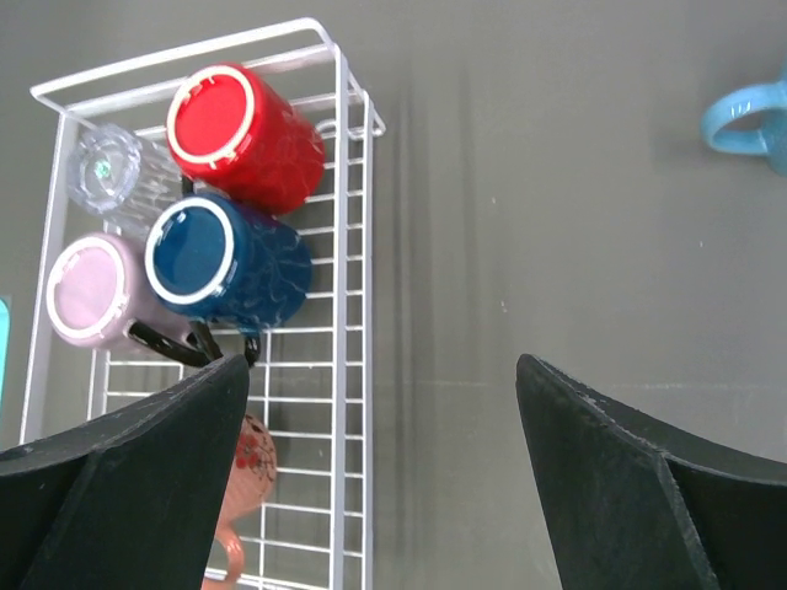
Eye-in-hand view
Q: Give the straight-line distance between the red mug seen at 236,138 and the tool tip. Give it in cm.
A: 23 cm
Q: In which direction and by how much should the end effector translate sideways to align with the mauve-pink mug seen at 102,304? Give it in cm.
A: 20 cm to the left
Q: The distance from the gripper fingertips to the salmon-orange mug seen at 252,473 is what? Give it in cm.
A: 20 cm
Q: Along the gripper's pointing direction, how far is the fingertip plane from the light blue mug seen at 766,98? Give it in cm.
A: 17 cm
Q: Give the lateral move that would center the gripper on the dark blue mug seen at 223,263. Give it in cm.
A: 10 cm to the left
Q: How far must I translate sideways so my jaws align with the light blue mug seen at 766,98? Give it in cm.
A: 20 cm to the right
